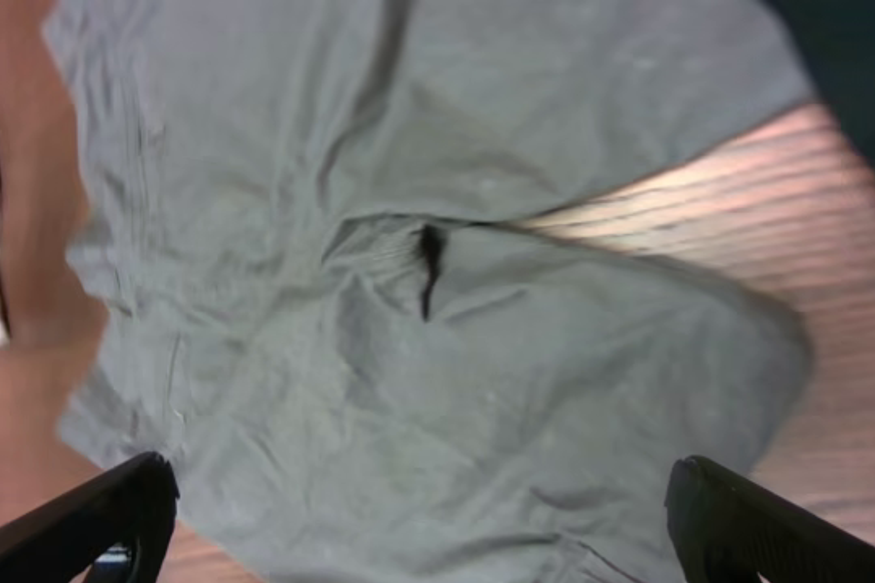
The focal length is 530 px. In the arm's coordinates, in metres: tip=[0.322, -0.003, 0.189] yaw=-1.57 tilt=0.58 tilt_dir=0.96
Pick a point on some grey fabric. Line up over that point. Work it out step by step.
Grey fabric: pixel (419, 382)
Spot straight below the gripper: (605, 321)
Offset right in the picture ≈ -0.109 m
Offset up in the picture ≈ -0.048 m
Picture right, in the arm's axes = (cos(yaw), sin(yaw)) = (cos(-1.57), sin(-1.57)) = (0.001, -1.000)
Picture up, in the arm's axes = (-sin(yaw), cos(yaw)) = (1.000, 0.001)
Move = offset right · picture right + offset up · picture up = -0.109 · (0.001, -1.000) + (-0.048) · (1.000, 0.001) = (-0.048, 0.109) m
New position = tip + move = (0.322, -0.003) + (-0.048, 0.109) = (0.274, 0.106) m
Distance to move = √((-0.048)² + 0.109²) = 0.119 m
Lined up already (within 0.02 m)? 0.119 ≥ 0.02, so no
